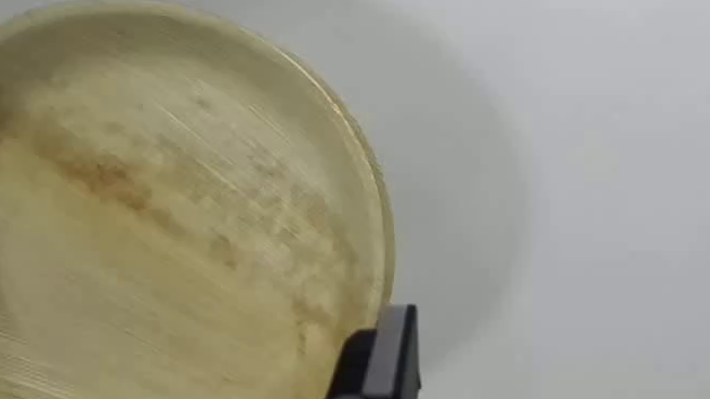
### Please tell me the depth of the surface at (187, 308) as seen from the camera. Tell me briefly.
Around 42.7 cm.

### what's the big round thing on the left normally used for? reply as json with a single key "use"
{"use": "serving or holding food"}

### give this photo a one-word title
plate

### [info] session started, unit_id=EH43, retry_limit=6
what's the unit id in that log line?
the unit id is EH43.

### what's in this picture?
a round, tan plate with brownish stains sits on a plain white surface, with part of a dark gripper showing at the bottom edge.

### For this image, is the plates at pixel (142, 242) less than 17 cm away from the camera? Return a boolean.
False

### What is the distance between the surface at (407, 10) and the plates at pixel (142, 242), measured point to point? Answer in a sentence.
I get 19.2 cm.

